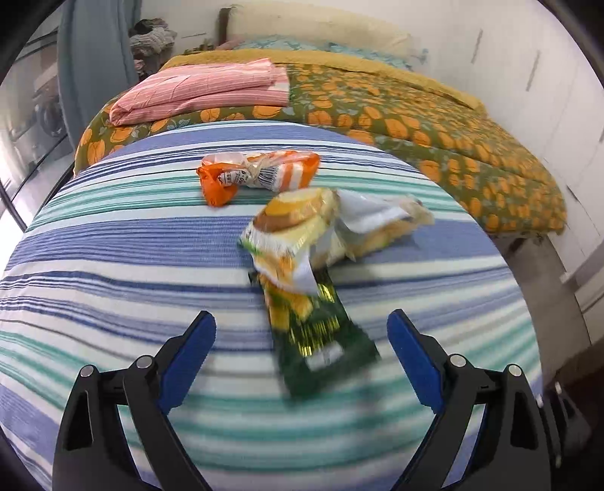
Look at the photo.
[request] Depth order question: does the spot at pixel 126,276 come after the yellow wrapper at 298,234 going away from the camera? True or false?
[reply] true
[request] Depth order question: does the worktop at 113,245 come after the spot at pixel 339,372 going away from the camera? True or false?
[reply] true
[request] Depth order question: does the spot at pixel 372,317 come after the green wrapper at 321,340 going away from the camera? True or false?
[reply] true
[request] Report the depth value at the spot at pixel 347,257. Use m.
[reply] 0.175 m
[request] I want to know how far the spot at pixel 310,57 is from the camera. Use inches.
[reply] 28.7 in
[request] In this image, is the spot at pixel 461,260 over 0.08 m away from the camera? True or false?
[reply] true
